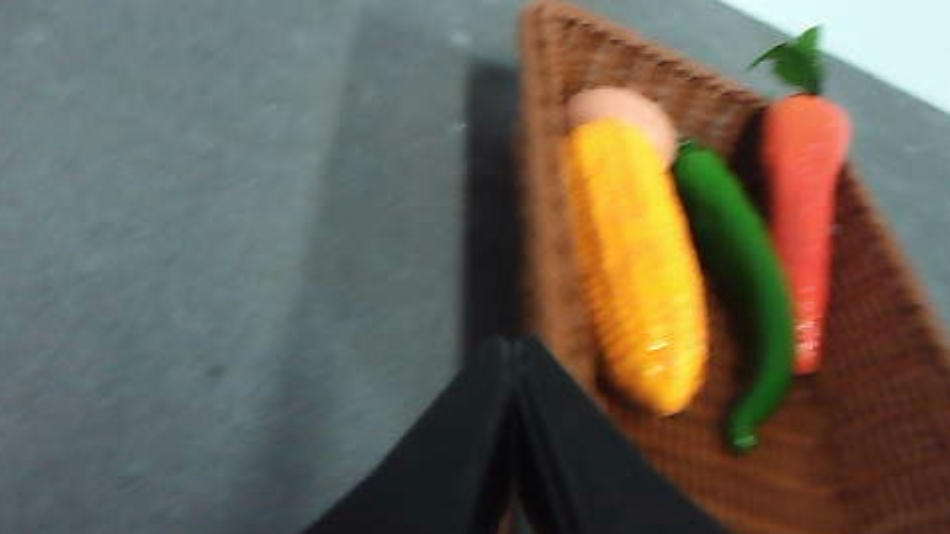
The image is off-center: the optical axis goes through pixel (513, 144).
> Assuming camera axes x right, y down, z forward, what's the position vector of the orange-yellow corn with respect to the gripper fingertips, in cm?
(4.4, 1.3, 20.2)
> Tell me the coordinates of the red carrot in the camera's frame of reference, where the axes are x right, y down, z forward, in cm.
(14.3, -0.8, 44.4)
> how far is the green pepper from the camera along each axis (x right, y down, z forward)? give three numbers in cm.
(9.8, 4.1, 41.0)
